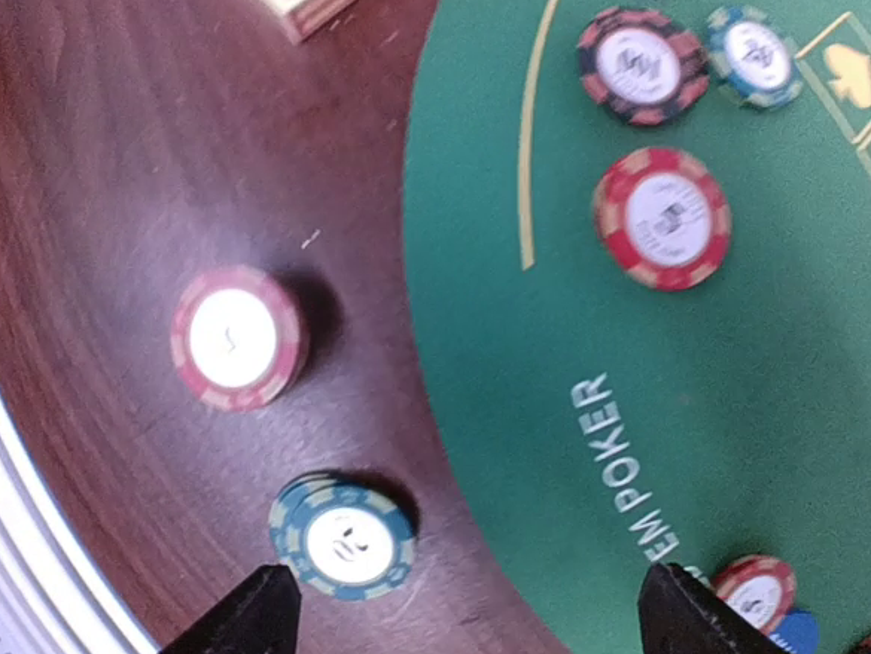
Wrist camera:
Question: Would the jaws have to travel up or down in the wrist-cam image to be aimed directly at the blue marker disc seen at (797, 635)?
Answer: down

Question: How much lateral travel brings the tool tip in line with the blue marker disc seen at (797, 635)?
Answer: right 14.1 cm

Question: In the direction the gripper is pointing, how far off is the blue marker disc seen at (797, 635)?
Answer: 2.7 cm

